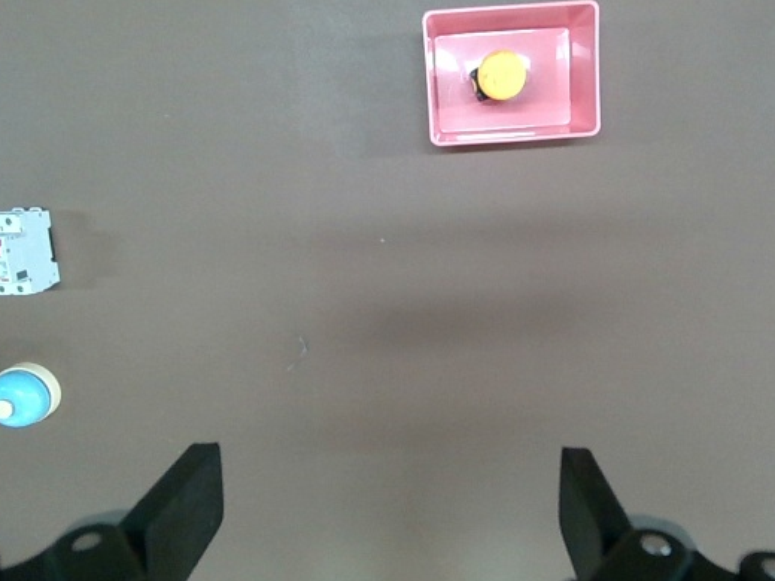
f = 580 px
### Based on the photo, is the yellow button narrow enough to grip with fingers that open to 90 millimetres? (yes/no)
yes

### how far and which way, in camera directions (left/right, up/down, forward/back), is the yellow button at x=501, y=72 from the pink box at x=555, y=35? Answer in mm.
left: 58 millimetres, then down: 57 millimetres, then back: 71 millimetres

